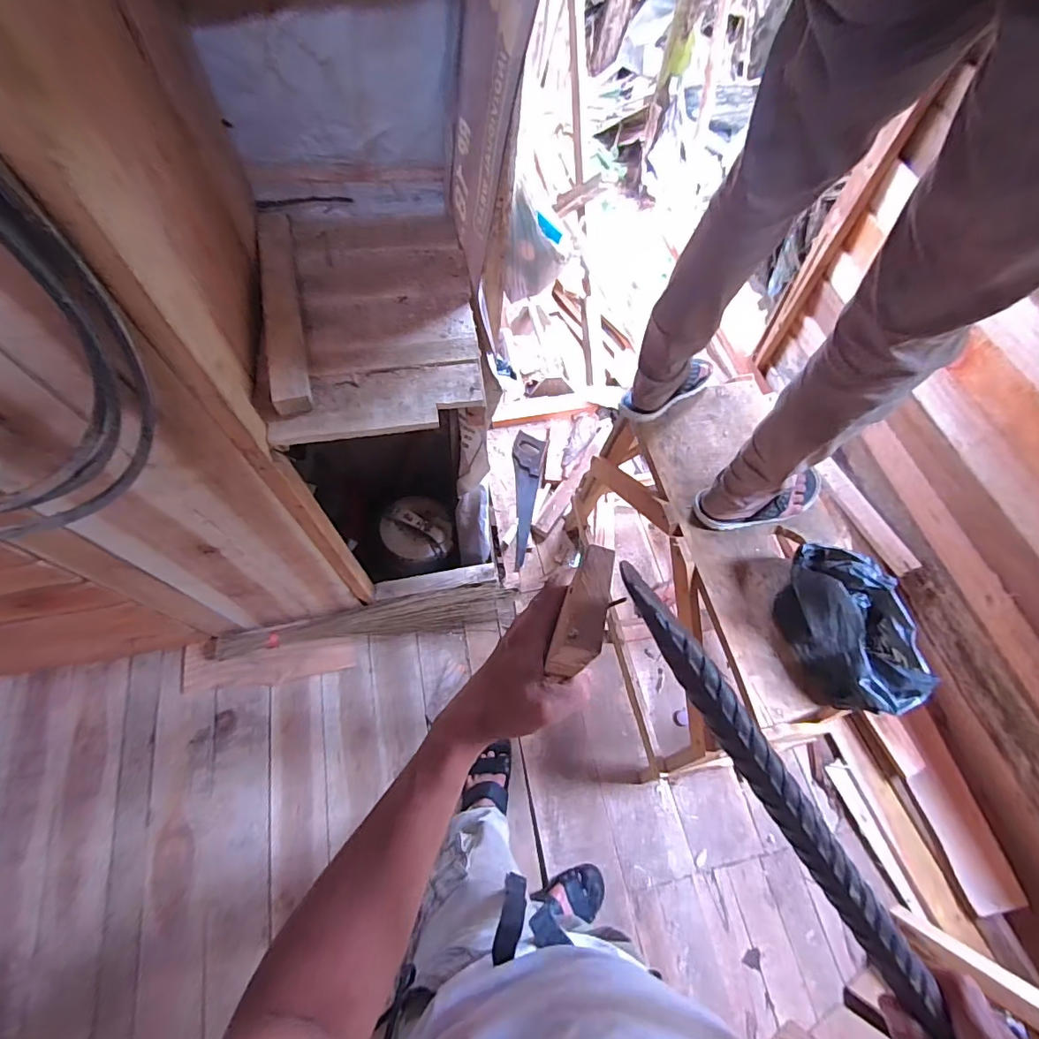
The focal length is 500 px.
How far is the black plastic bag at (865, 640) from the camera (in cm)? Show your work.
Endpoints: (810, 543), (887, 715)
True size ≈ 29.1 cm
Size in the image = √((887 - 810)² + (715 - 543)²) = 188 px
Distance = focal length × true size / size in the image = 500 × 29.1 / 188 = 77.4 cm
